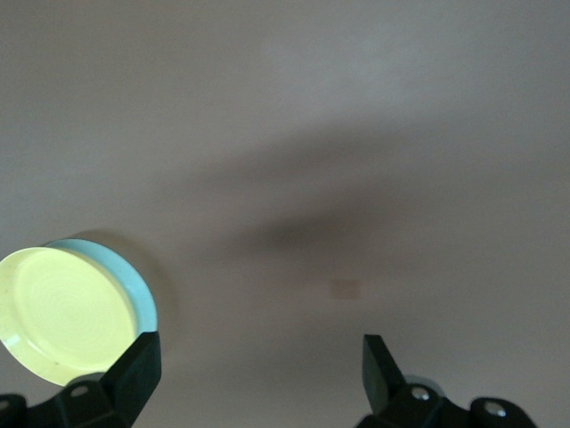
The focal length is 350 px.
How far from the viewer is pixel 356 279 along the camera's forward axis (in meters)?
0.362

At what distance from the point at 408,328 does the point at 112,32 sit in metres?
0.424

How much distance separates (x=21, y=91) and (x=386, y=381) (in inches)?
17.47

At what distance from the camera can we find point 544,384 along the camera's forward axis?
1.189 feet

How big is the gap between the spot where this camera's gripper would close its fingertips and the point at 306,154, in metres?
0.209

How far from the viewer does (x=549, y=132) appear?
0.295 m

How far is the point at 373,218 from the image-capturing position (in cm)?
34.1

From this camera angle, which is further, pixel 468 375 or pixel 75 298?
pixel 75 298

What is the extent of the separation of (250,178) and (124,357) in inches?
9.54

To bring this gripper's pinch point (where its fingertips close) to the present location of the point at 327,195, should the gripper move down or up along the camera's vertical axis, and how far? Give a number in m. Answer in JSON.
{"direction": "up", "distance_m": 0.079}

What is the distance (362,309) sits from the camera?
0.371m

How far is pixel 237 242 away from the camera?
1.219 feet

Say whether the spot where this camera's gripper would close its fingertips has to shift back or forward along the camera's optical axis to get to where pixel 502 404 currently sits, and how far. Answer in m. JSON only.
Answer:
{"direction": "back", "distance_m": 0.069}

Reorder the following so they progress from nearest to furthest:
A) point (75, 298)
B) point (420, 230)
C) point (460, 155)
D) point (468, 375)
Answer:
point (460, 155) < point (420, 230) < point (468, 375) < point (75, 298)

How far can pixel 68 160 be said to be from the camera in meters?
0.377

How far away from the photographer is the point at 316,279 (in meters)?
0.369

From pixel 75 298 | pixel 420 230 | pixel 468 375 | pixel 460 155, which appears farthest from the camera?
pixel 75 298

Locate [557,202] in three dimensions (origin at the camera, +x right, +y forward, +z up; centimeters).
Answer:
(24.6, 31.0, 1.1)

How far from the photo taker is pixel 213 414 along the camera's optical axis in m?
0.447

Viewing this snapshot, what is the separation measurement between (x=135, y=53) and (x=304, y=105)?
172mm

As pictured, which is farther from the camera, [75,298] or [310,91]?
[75,298]

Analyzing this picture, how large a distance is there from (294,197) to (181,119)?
5.40 inches

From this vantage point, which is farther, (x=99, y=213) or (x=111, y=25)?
(x=99, y=213)

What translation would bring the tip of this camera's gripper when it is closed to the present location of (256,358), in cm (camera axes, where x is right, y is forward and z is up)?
(-2.5, 24.7, -11.2)

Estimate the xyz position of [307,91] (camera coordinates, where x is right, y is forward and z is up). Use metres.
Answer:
(0.019, 0.317, 0.114)

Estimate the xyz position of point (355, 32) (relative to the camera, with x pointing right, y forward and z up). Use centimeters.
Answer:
(5.9, 29.7, 15.9)

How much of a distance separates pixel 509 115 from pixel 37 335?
0.575 m
